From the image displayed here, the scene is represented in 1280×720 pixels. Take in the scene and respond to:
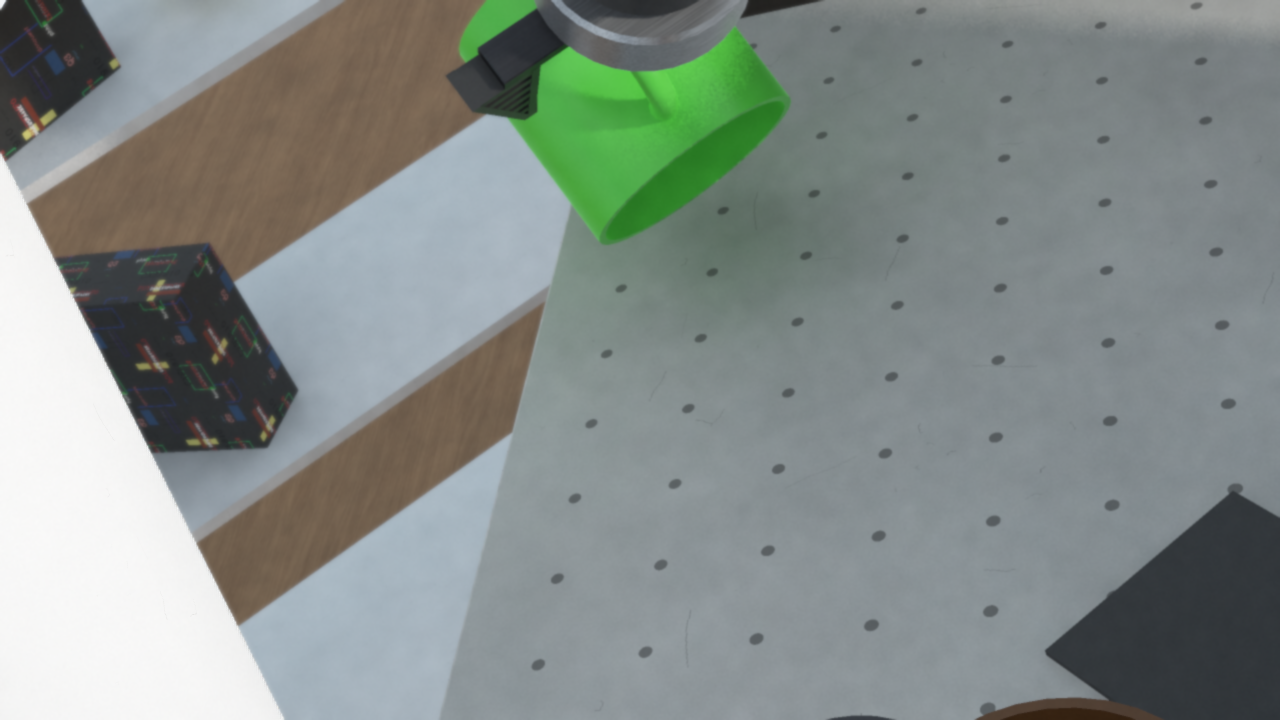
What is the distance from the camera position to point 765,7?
1014 mm

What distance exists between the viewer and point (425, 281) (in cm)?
168.3

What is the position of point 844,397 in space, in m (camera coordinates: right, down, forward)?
(0.072, 0.013, 0.770)

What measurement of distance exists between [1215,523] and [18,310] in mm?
433

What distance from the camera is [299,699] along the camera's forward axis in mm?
1825

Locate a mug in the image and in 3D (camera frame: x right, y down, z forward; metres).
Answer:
[639,125], at (0.000, -0.083, 0.778)

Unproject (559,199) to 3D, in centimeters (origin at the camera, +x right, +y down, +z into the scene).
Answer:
(-6.3, -12.5, 170.3)

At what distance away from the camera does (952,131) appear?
0.863 meters

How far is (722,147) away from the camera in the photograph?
0.858 m

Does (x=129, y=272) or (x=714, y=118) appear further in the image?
(x=129, y=272)

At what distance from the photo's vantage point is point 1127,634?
647 millimetres

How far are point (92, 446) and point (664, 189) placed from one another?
1.735ft

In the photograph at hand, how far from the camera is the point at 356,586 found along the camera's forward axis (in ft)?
6.252

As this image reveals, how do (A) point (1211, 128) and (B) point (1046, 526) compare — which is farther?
(A) point (1211, 128)

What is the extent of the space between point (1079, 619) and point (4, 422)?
1.337 feet

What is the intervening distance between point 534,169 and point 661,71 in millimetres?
1003

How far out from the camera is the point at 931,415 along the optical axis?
0.748 meters

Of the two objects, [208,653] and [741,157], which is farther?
[741,157]
